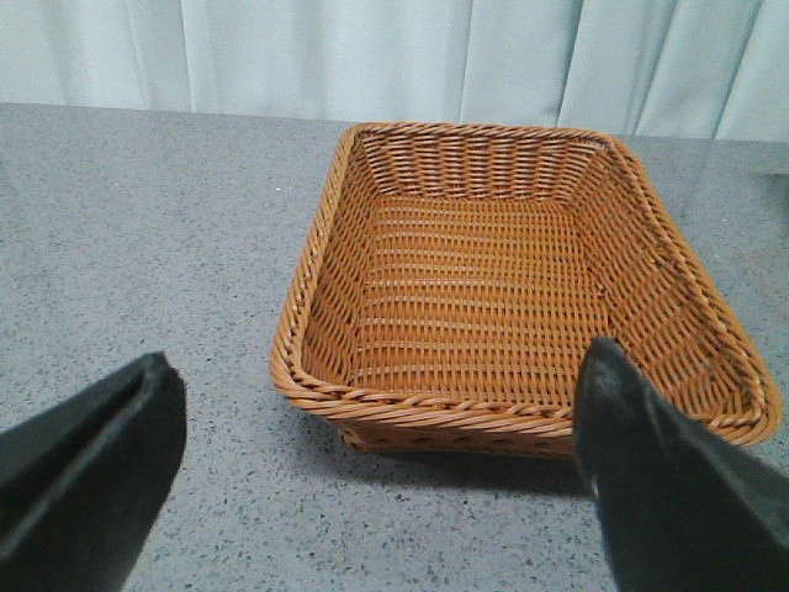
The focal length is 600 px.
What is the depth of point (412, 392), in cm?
35.1
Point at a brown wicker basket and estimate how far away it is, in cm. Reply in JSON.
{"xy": [493, 406], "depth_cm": 26.9}
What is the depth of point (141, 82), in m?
0.69
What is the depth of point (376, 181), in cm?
53.5
